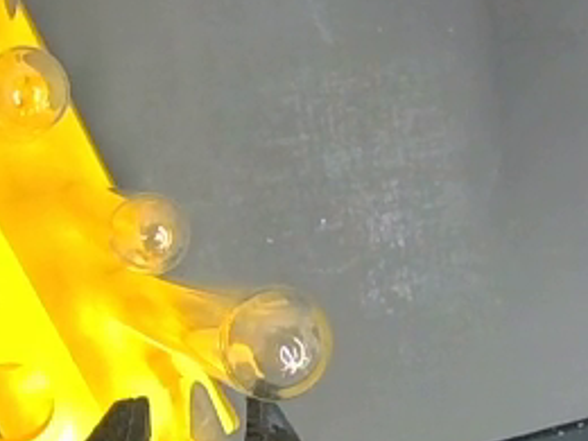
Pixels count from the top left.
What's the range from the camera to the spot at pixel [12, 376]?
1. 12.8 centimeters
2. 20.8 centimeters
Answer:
2
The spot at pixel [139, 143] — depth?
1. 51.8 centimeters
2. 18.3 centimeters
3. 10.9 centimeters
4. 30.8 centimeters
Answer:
4
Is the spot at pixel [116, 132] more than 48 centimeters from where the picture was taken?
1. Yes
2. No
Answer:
2
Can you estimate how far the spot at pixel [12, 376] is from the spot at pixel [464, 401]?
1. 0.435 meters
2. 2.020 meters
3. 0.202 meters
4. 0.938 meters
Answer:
3
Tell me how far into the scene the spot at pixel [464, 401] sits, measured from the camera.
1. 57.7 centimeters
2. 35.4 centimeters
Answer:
2
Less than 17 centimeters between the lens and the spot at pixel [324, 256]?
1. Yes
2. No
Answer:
2
